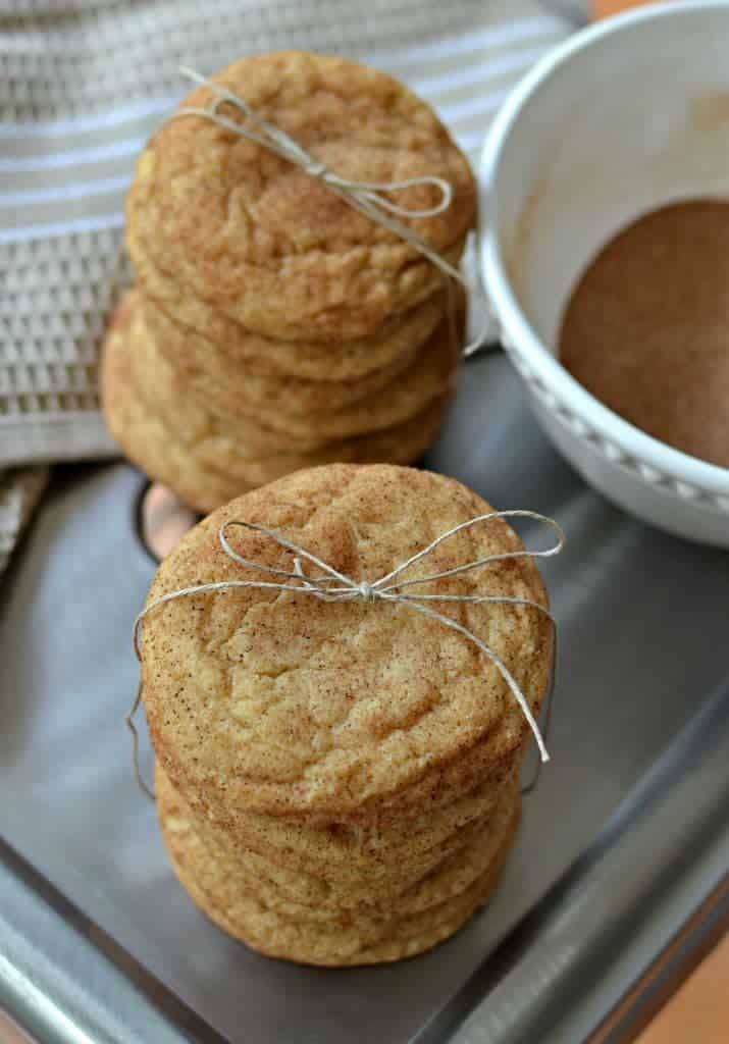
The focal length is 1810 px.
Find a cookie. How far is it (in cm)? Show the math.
Pixel: (337, 659)
Edges: (149, 719), (538, 577)
Span in pixels = sqrt((538 - 149)^2 + (719 - 577)^2) = 414 px
Physical span: about 7.8 cm
Distance from the camera = focal length * physical span / span in pixels = 1810 * 7.8 / 414 = 34.1 cm
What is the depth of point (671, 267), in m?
0.466
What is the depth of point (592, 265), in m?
0.475
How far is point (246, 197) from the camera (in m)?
0.403
